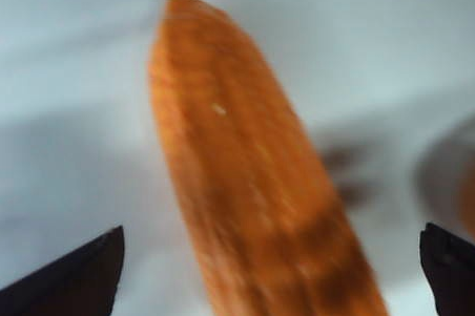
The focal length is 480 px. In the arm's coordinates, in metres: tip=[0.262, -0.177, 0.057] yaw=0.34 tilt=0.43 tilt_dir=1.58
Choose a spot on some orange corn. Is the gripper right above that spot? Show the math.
Orange corn: pixel (300, 308)
Going straight down, the gripper lands at: (273, 242)
Offset right in the picture ~ 0.005 m
Offset up in the picture ~ -0.015 m
Picture right, in the arm's axes = (cos(yaw), sin(yaw)) = (cos(0.34), sin(0.34)) = (0.943, 0.333)
Picture up, in the arm's axes = (-sin(yaw), cos(yaw)) = (-0.333, 0.943)
Move = offset right * picture right + offset up * picture up = 0.005 * (0.943, 0.333) + (-0.015) * (-0.333, 0.943) = (0.010, -0.012) m
Goal = tip + move = (0.262, -0.177) + (0.010, -0.012) = (0.272, -0.189) m
Distance to move = sqrt(0.010**2 + (-0.012)**2) = 0.016 m
Lined up (within 0.02 m)? 0.016 < 0.02, so yes
